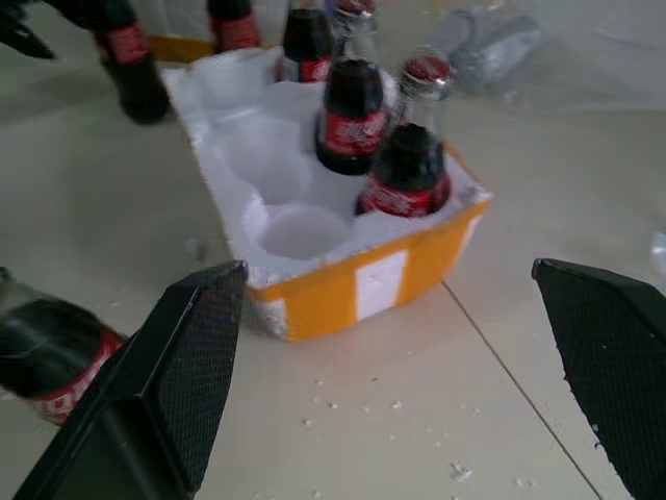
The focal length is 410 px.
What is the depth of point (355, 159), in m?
0.323
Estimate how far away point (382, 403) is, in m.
0.294
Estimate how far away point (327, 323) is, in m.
0.305
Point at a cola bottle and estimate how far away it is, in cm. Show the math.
Position in the image: (352, 117)
Edge pixels: (327, 82), (382, 91)
Span in pixels = √((382 − 327)² + (91 − 82)²) = 56 px
Physical span ≈ 4.1 cm
Depth = focal length × physical span ÷ span in pixels = 410 × 4.1 ÷ 56 = 30.0 cm
